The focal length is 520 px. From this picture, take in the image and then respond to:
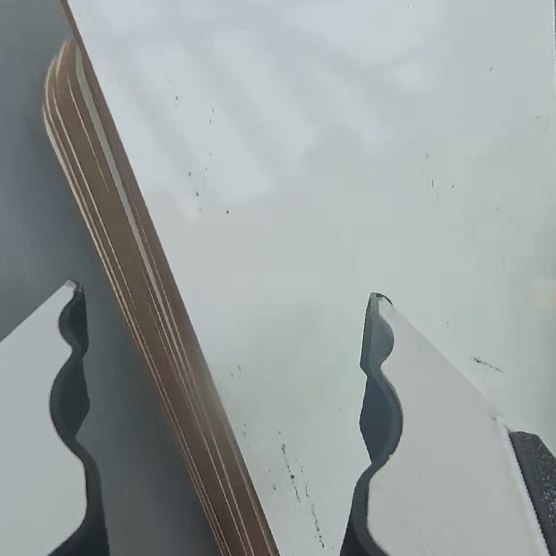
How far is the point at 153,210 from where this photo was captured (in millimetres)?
132

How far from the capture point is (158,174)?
0.435 feet

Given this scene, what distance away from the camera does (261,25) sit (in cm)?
15.4

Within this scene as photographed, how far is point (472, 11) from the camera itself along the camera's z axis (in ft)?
0.741

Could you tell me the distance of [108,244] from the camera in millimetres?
175

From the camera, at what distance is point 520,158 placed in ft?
0.854

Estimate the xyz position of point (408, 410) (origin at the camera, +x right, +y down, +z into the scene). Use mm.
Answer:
(22, 24, 93)

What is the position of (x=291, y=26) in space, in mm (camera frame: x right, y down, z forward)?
(2, -70, 162)

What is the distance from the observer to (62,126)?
0.541ft

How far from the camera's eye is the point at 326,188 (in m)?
0.173

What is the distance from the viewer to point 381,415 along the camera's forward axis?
99 mm
